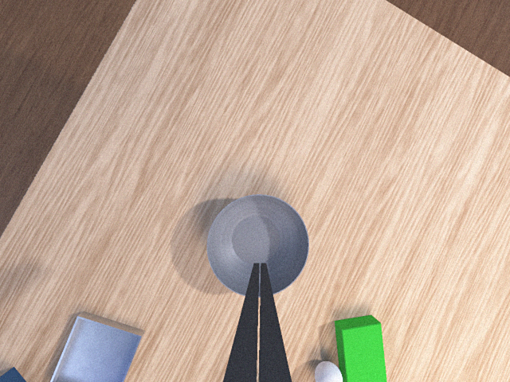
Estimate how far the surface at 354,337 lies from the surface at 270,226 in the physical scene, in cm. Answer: roughly 14.9 centimeters
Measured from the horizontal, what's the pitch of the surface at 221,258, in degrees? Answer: roughly 43°
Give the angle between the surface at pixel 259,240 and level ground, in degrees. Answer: roughly 0°
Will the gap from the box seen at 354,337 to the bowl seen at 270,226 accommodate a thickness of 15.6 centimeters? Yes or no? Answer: no
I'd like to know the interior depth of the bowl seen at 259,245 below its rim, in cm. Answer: roughly 3.0 centimeters
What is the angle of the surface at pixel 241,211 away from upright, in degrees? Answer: roughly 55°
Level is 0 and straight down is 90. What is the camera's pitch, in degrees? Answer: roughly 84°
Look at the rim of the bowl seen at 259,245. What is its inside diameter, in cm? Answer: roughly 9.9 centimeters
